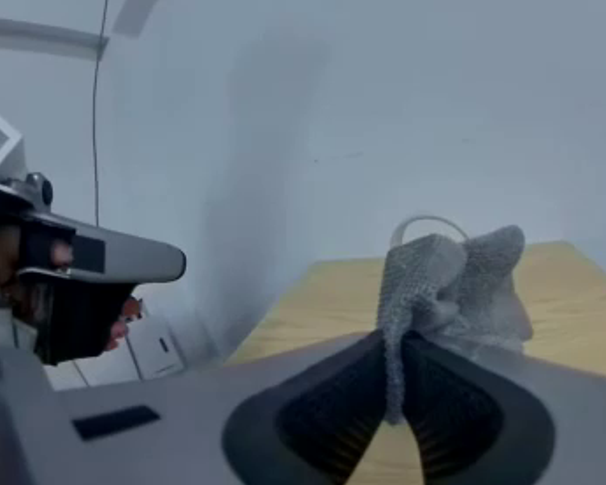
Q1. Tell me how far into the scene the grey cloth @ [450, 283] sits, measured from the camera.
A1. 9.6cm.

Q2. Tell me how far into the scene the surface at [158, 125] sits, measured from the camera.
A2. 76.2cm.

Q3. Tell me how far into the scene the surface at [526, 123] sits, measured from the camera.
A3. 35.1cm.

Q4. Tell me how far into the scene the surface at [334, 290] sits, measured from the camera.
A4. 50.2cm.

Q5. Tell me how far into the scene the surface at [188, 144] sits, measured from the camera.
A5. 73.0cm.

